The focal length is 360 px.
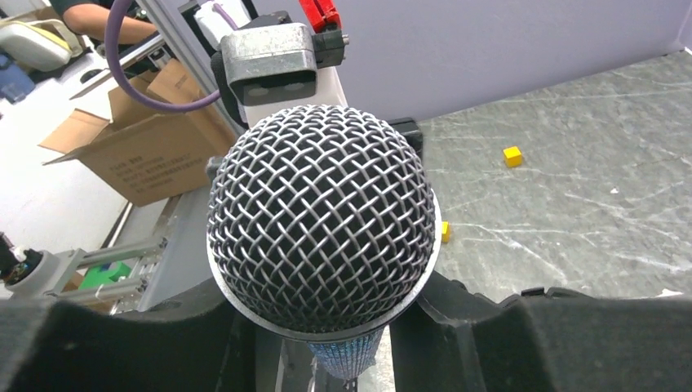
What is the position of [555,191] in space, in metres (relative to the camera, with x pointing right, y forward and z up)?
(0.347, 0.602, 0.005)

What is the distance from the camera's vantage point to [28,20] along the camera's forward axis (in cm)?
215.5

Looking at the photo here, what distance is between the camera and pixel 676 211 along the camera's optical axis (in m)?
0.51

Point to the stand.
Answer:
(445, 231)

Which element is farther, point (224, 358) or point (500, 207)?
point (500, 207)

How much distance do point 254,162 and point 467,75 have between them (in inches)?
33.34

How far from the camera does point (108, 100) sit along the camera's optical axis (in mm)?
1120

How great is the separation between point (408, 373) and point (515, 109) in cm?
81.4

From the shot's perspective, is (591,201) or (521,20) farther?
(521,20)

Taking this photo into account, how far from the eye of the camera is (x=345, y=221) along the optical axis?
0.06 m

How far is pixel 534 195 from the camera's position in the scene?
61.0 cm

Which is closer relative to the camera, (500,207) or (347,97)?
(500,207)

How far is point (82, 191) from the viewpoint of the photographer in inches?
88.52

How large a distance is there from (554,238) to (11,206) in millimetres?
2541

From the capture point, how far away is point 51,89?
7.163 feet

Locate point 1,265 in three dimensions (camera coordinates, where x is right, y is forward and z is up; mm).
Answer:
(-816, 815, -165)

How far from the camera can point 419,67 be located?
0.81 meters

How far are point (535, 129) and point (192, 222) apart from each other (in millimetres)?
825
